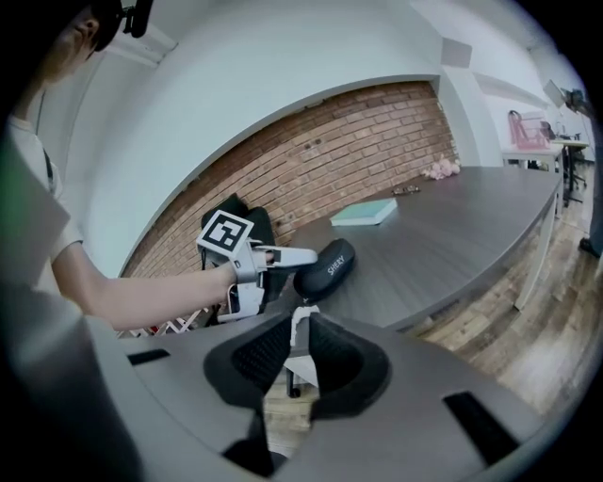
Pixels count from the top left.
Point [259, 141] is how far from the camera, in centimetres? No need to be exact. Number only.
76
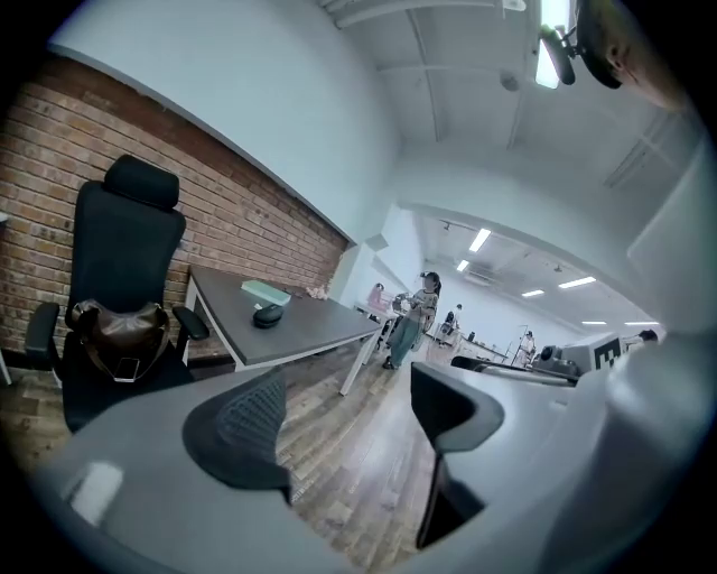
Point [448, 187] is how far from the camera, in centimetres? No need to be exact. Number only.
167
